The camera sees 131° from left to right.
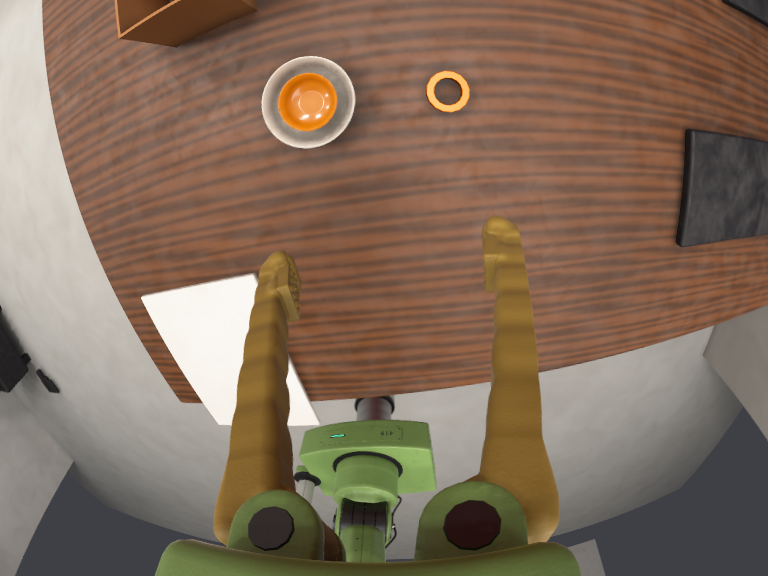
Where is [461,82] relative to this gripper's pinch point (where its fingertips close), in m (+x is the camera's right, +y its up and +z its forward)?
(0.096, 0.244, 0.191)

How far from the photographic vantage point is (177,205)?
466 millimetres

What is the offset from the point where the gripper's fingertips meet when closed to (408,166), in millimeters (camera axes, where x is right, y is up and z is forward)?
(31, 148, 263)

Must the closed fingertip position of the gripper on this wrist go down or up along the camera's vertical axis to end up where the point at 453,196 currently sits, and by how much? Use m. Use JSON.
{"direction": "up", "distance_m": 0.111}

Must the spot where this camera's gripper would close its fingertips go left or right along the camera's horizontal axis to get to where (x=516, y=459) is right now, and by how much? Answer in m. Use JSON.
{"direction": "right", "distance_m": 0.023}

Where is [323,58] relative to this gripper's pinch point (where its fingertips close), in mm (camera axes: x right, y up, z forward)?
(-75, 258, 161)

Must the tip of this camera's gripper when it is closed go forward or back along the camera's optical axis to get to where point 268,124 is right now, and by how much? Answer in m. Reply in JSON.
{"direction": "forward", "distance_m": 0.202}

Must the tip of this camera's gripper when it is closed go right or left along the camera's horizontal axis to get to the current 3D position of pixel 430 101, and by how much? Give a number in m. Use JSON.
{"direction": "right", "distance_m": 0.057}

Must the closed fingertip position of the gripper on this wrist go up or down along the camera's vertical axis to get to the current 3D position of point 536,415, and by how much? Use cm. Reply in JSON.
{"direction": "down", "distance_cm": 4.5}

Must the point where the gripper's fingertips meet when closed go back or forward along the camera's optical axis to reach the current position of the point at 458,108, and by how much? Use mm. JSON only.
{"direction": "forward", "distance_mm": 209}

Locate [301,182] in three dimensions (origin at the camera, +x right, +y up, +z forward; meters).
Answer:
(-0.117, 0.150, 0.450)

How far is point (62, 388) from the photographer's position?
2.40 metres

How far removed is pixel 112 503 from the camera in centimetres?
447.7

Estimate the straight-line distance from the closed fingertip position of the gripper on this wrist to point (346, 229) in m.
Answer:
0.32

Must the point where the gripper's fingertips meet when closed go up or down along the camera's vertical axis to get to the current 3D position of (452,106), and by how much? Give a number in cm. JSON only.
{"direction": "up", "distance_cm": 21.5}

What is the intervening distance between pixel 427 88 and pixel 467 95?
0.05 metres

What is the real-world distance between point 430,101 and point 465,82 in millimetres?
53

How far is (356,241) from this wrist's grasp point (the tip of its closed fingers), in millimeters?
327

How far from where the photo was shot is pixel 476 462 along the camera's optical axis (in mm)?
2422

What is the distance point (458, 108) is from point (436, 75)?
0.170 feet
